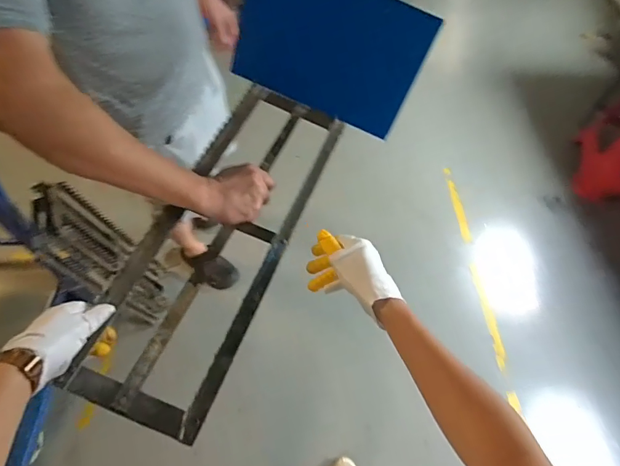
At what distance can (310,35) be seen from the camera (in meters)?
0.70

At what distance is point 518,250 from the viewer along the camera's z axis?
182.2 cm

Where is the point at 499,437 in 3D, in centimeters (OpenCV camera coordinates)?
(17.4, 18.7, 37.8)

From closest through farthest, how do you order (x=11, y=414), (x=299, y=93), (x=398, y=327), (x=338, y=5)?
1. (x=11, y=414)
2. (x=398, y=327)
3. (x=338, y=5)
4. (x=299, y=93)

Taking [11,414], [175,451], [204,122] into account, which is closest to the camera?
[11,414]

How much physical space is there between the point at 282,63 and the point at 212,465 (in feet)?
3.85

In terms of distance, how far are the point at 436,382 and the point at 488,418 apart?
0.191 feet

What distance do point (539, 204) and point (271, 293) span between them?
1.24m

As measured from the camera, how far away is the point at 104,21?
2.181ft

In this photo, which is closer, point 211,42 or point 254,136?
point 211,42

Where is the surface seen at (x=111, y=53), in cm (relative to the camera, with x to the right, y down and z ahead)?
(-34.6, -31.1, 72.0)

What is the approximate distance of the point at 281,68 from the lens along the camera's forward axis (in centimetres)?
74.0

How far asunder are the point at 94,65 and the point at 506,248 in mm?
1726

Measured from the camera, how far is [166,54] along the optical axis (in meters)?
0.80

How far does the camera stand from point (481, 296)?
1.66 meters

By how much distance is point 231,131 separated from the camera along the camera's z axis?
2.244 feet

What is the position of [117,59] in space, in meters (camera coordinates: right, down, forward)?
(-0.343, -0.310, 0.739)

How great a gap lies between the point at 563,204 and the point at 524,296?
438mm

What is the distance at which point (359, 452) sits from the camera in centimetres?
141.5

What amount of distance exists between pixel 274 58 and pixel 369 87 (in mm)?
177

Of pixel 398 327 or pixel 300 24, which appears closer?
pixel 398 327

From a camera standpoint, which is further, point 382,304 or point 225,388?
point 225,388

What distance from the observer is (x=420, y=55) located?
2.120ft
